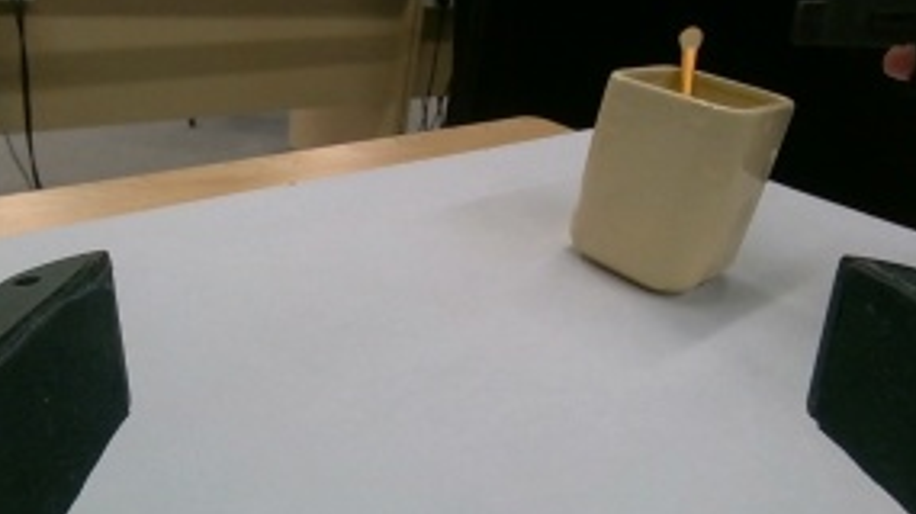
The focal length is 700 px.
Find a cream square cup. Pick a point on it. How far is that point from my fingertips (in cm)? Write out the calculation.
Where the fingertips would meet: pixel (457, 282), depth ≈ 11.2 cm
Cream square cup: pixel (682, 159), depth ≈ 36.3 cm
Forward = object depth - fingertip depth = 36.3 - 11.2 = 25.1 cm
Right of the fingertips ≈ 14.0 cm
Down from the fingertips ≈ -6.0 cm
Straight-line distance = √(forward² + right² + down²) = √(25.1² + 14.0² + (-6.0)²) = 29.4 cm
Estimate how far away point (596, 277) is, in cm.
41.0
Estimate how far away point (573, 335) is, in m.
0.35
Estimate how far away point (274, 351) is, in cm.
31.0
